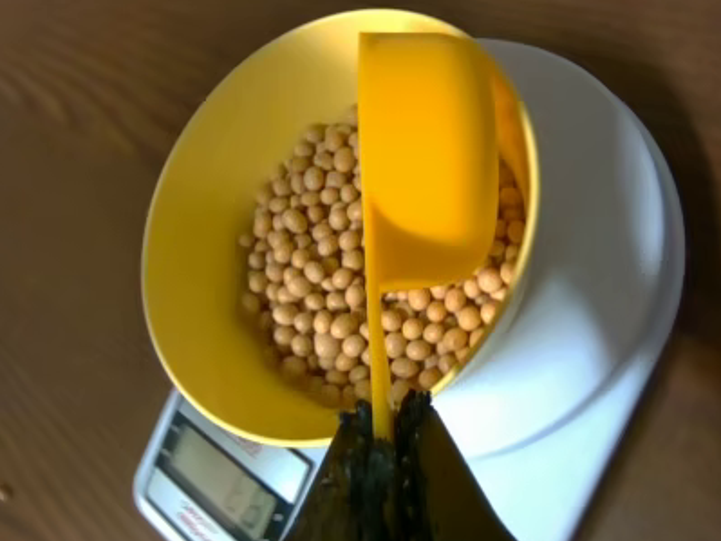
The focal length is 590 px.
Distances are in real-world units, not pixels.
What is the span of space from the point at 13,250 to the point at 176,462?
0.198m

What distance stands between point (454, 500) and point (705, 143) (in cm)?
17.7

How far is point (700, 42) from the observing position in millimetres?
201

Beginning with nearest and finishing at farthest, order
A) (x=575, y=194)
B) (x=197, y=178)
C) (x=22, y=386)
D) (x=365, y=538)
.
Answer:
(x=365, y=538) < (x=575, y=194) < (x=197, y=178) < (x=22, y=386)

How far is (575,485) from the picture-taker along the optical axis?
0.164m

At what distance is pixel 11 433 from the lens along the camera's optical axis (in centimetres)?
31.1

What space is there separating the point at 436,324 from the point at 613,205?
2.35 inches

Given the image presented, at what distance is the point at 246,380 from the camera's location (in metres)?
0.170

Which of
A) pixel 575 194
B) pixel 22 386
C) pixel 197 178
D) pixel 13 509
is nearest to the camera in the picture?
pixel 575 194

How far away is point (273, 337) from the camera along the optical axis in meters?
0.187

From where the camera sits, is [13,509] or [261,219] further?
[13,509]

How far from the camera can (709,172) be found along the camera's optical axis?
0.189 metres

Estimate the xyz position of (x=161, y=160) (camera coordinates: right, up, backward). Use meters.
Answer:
(-0.106, 0.059, -0.313)

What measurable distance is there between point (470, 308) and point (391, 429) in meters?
0.080

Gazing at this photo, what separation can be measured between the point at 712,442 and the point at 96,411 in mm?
258

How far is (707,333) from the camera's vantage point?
177 millimetres

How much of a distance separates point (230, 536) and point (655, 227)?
17.7 cm

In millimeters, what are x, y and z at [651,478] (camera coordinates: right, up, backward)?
(87, -62, -175)

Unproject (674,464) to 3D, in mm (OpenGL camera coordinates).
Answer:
(94, -57, -173)

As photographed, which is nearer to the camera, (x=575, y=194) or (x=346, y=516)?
(x=346, y=516)

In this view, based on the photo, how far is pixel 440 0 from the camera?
257 millimetres

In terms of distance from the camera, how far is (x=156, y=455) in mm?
241

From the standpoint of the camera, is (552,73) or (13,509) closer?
(552,73)
